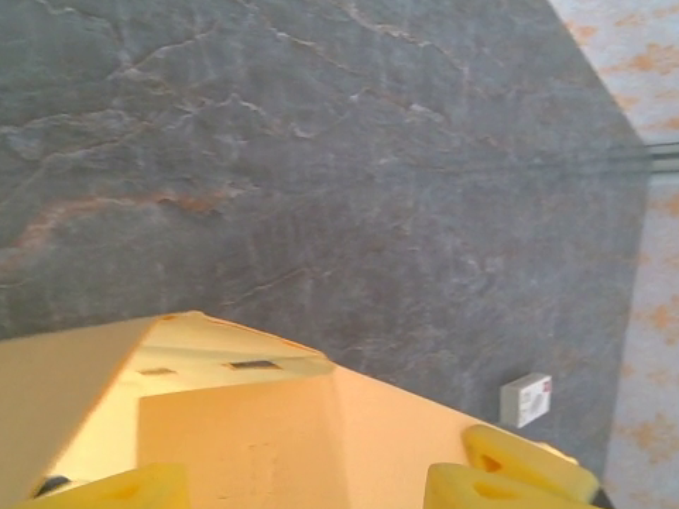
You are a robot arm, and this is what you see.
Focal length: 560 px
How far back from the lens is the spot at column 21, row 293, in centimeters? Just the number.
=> 17.1
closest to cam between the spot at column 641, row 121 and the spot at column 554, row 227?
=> spot at column 554, row 227
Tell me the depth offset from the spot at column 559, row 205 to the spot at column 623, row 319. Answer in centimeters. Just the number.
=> 15.5
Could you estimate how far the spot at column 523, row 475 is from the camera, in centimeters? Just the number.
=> 15.2
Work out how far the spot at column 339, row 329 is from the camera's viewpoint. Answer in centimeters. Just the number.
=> 28.7
